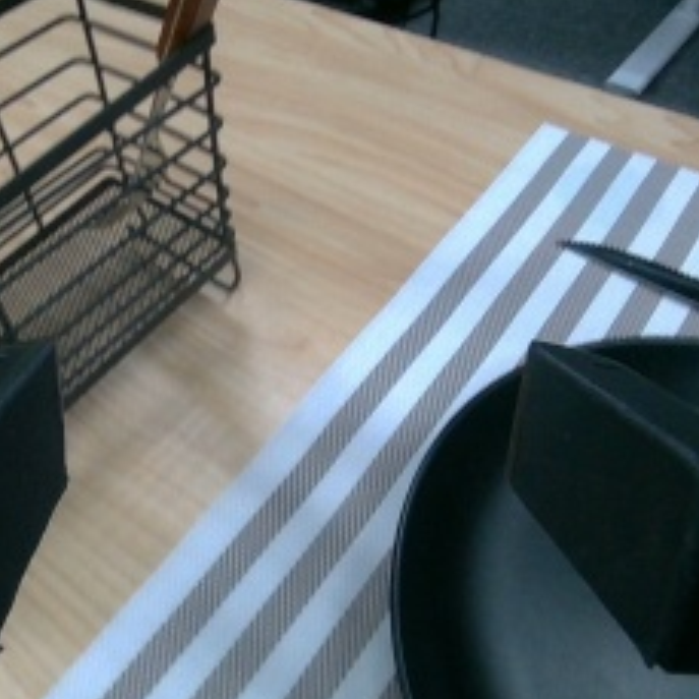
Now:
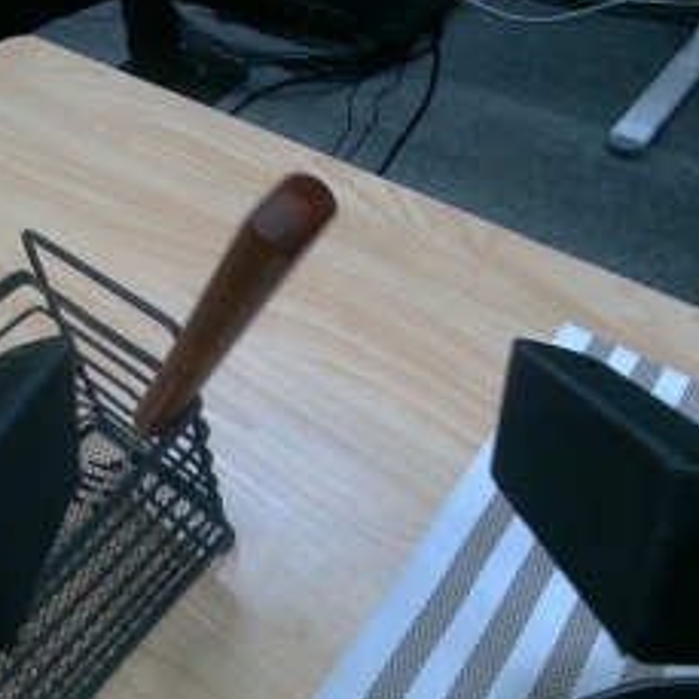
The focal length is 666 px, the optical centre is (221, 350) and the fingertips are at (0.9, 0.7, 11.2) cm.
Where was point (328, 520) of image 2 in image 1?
[324, 268]
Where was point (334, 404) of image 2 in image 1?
[330, 186]
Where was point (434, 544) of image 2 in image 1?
[421, 282]
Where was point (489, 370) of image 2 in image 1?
[472, 160]
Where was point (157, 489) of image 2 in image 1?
[155, 226]
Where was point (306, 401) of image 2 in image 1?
[304, 185]
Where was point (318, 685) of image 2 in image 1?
[313, 382]
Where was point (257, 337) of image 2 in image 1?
[260, 141]
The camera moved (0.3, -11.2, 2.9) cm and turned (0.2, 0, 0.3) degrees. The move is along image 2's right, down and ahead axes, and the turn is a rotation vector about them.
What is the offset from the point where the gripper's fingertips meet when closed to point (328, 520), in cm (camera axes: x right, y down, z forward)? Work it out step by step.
Same point in image 1: (324, 268)
Lens distortion: small
Without the rotation = (324, 268) rotated by (-0.2, 0, -0.3) degrees = (324, 270)
Disparity in y = 270 - 520 = -250 px
Pixels from centre = 270 - 350 = -80 px
Depth = (focal length · move down - pixels from centre · move ahead) / disparity = (666 · (-11.2) - (-80) · 2.9) / (-250) = (-7459.2 - (-232)) / (-250) = -7227.2 / (-250) = 28.9 cm
Right of the camera = (x - centre x) · depth / focal length = (328 - 221) · 28.9 / 666 = 4.6 cm
Down from the camera = (y - centre y) · depth / focal length = (520 - 350) · 28.9 / 666 = 7.4 cm
Offset = (right, down, depth) - fingertips = (4.6, 7.4, 28.9) - (0.9, 0.7, 11.2) = (3.7, 6.7, 17.7) cm
Between the fingers? no
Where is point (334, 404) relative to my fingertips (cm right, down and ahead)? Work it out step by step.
Same point in image 1: (330, 186)
Lens distortion: small
Without the rotation = (330, 186) rotated by (-0.2, 0, -0.3) degrees = (329, 188)
Disparity in y = 188 - 404 = -216 px
Pixels from centre = 188 - 350 = -162 px
Depth = (focal length · move down - pixels from centre · move ahead) / disparity = (666 · (-11.2) - (-162) · 2.9) / (-216) = (-7459.2 - (-469.8)) / (-216) = -6989.4 / (-216) = 32.4 cm
Right of the camera = (x - centre x) · depth / focal length = (334 - 221) · 32.4 / 666 = 5.5 cm
Down from the camera = (y - centre y) · depth / focal length = (404 - 350) · 32.4 / 666 = 2.6 cm
Offset = (right, down, depth) - fingertips = (5.5, 2.6, 32.4) - (0.9, 0.7, 11.2) = (4.6, 1.9, 21.2) cm
Between the fingers? no
